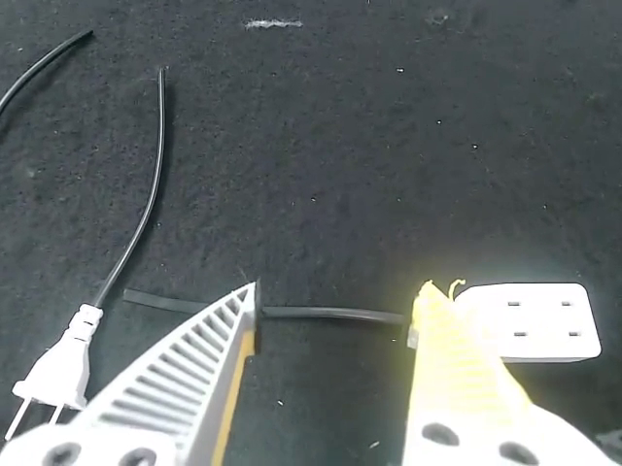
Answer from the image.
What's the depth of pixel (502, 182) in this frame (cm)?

around 22.5cm

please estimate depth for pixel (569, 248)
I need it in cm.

around 21.0cm

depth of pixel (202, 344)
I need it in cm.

around 10.1cm

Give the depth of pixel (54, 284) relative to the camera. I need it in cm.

around 19.0cm

